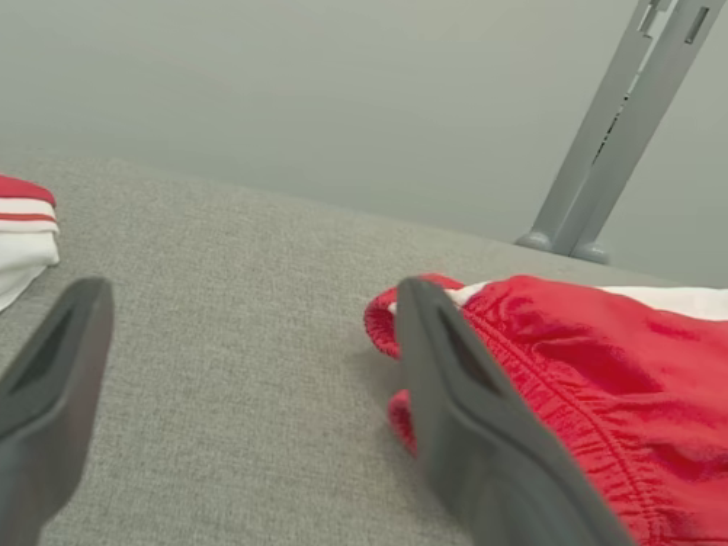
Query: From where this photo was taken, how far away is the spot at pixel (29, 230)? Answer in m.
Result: 0.273 metres
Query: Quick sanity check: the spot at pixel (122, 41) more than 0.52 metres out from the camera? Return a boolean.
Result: true
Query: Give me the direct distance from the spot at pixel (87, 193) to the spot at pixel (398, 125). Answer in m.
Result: 0.433 metres
